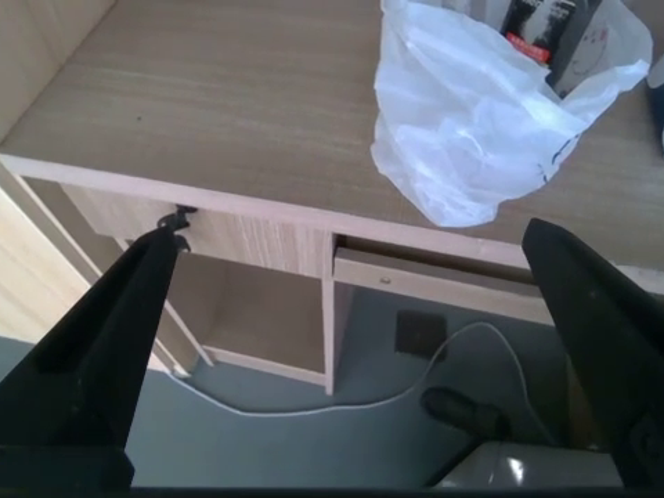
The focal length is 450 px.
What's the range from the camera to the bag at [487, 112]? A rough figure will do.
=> 0.29 metres
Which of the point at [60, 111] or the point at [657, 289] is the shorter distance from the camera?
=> The point at [657, 289]
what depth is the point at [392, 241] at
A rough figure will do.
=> 0.38 metres
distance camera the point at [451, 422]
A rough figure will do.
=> 0.95 metres
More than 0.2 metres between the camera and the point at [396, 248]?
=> Yes
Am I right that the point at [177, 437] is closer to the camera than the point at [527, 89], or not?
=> No
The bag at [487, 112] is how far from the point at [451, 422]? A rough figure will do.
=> 0.81 metres
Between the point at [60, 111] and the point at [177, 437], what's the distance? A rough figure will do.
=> 0.74 metres
